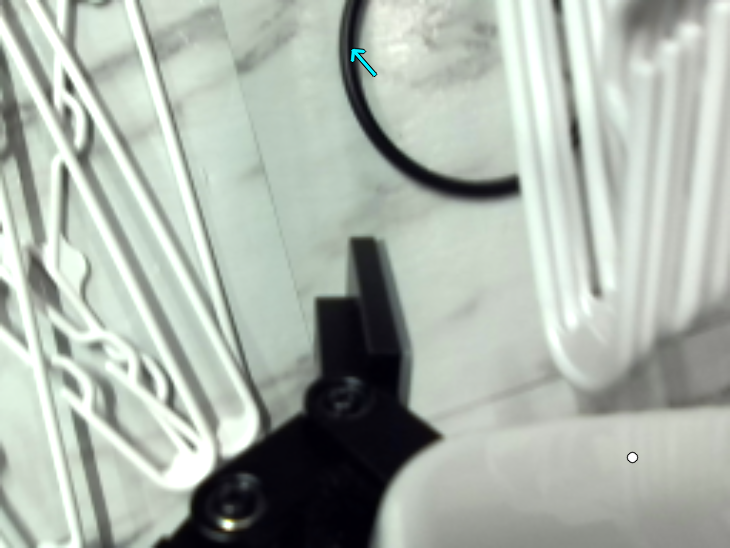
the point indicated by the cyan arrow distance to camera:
39.5 cm
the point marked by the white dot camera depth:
7.6 cm
